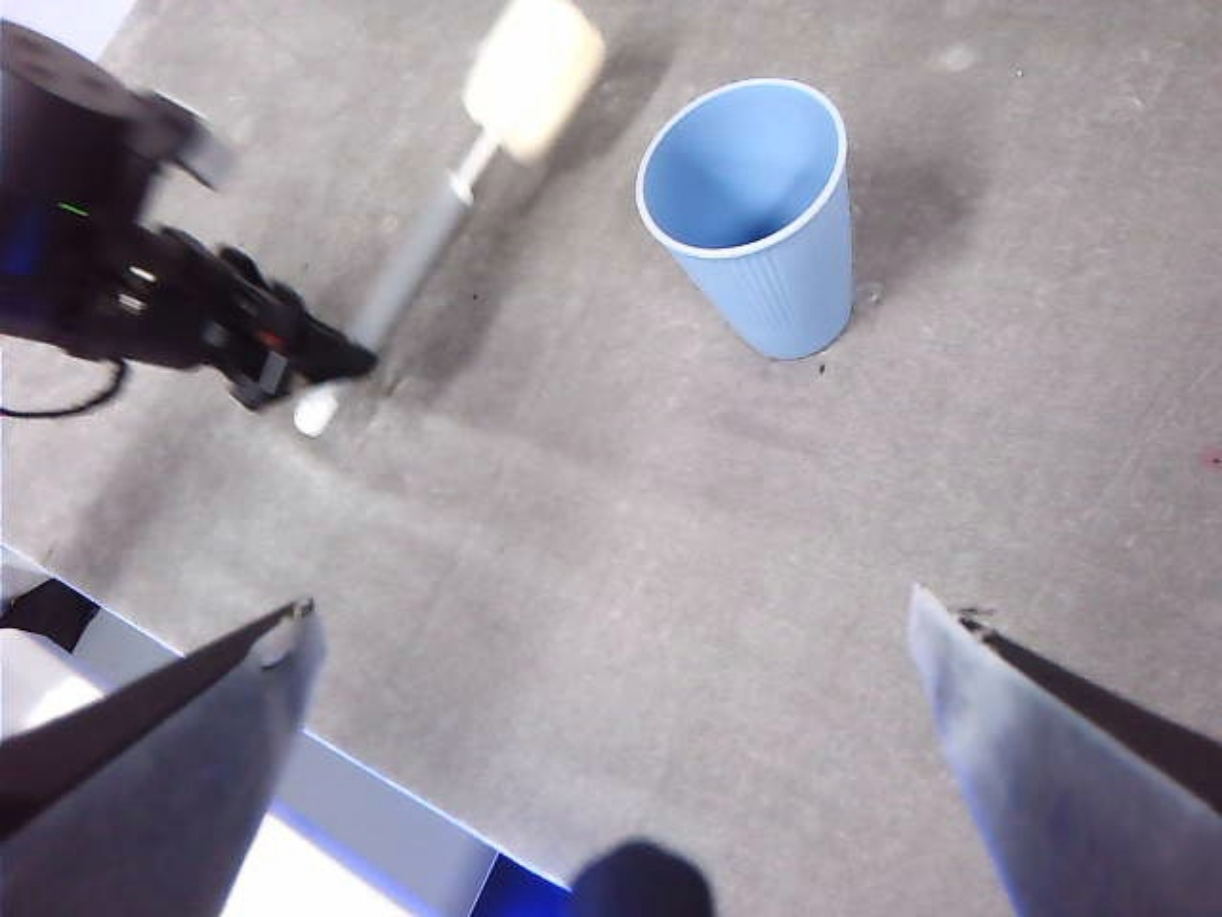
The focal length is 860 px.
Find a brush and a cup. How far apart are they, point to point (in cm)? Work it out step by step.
Brush: at (436, 214), depth ≈ 50.6 cm
Cup: at (749, 214), depth ≈ 39.9 cm
Offset across the image ≈ 17.1 cm
Depth offset = 50.6 − 39.9 = 10.7 cm
Straight-line distance = √(offset across the image² + depth offset²) = √(17.1² + 10.7²) = 20.2 cm
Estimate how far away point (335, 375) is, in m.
0.468
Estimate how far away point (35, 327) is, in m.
0.335
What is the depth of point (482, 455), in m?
0.460
